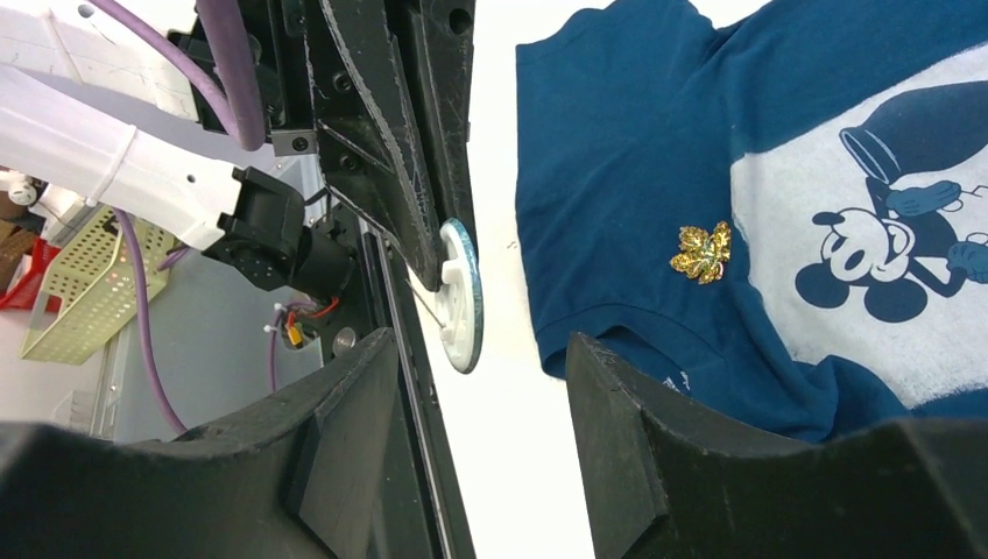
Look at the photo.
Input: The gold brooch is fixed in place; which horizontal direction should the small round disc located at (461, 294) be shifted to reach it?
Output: Right.
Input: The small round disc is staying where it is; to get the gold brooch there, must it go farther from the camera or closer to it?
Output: Closer.
